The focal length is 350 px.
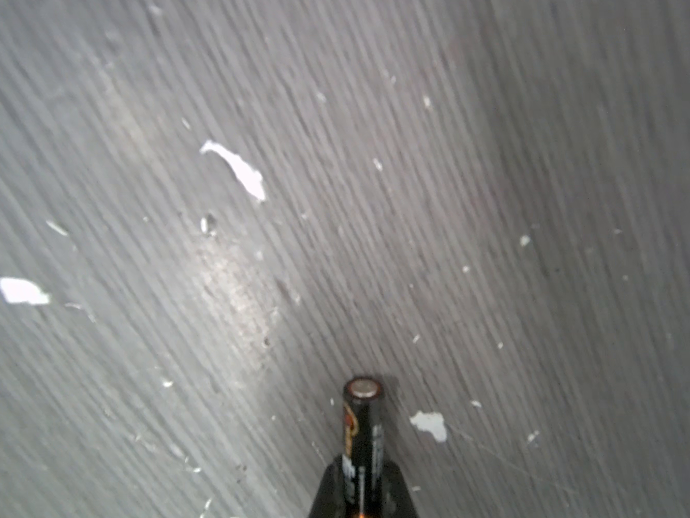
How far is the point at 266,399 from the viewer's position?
0.090 metres

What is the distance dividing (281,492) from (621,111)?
0.397 feet

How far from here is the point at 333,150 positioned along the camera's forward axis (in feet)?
0.253

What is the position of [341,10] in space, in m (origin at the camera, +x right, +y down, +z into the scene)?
(0.000, -0.046, 0.072)

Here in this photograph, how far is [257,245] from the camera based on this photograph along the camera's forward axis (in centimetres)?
8.2

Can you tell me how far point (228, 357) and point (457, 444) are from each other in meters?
0.065

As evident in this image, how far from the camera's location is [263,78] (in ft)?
0.246

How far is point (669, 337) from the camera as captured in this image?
81mm

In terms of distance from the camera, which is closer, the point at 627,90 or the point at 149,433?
the point at 627,90

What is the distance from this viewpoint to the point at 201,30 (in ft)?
0.243

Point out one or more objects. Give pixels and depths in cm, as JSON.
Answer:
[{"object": "battery", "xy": [362, 435], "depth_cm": 8.1}]

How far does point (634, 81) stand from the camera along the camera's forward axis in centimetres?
7.1

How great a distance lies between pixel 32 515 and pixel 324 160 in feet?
0.419

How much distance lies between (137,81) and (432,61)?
6.1 centimetres

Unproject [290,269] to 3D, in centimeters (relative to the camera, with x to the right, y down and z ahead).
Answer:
(-1.3, 0.2, 8.3)

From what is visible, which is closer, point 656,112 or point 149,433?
point 656,112

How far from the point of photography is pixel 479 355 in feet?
0.277
